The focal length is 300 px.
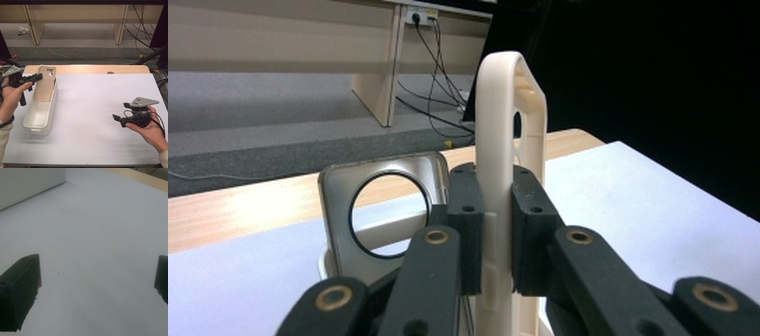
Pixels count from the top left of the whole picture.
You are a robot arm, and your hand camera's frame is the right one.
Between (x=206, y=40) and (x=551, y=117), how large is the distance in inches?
56.82

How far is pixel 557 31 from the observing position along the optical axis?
1.313m

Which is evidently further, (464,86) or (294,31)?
(464,86)

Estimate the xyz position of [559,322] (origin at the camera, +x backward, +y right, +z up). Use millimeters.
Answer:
(-71, 23, -36)

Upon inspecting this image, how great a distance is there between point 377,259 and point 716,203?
0.593m

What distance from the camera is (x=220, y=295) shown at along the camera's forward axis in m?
0.224

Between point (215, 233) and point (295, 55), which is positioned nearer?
point (215, 233)

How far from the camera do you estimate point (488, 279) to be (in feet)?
0.302

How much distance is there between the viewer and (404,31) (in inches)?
59.55

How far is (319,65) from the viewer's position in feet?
4.663

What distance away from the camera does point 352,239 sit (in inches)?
6.75

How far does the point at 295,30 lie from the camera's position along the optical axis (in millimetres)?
1279

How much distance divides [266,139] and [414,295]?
171.9 centimetres

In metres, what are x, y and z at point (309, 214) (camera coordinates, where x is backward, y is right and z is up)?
(-0.331, -0.169, -0.051)

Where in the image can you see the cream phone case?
[510, 140]

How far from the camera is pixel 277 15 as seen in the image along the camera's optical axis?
1.219 metres

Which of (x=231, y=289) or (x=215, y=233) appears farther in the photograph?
(x=215, y=233)

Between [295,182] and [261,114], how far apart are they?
158.9 centimetres
